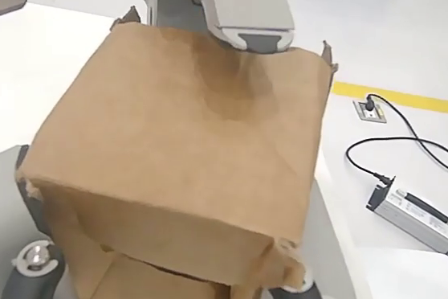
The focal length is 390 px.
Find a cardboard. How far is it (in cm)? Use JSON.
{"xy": [171, 169], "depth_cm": 10.2}
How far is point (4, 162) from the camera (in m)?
0.104
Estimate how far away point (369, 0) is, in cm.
235.4
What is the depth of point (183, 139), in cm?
10.8
